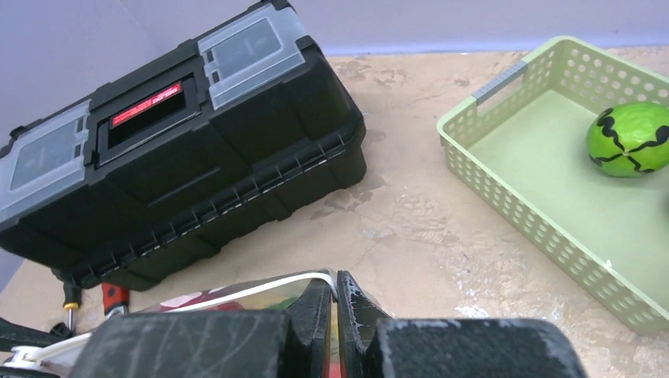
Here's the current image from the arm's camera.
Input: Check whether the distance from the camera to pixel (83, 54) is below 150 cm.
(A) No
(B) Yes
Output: B
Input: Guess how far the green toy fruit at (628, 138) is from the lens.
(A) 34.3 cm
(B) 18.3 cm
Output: A
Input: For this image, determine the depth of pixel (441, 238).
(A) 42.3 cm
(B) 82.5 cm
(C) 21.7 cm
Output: A
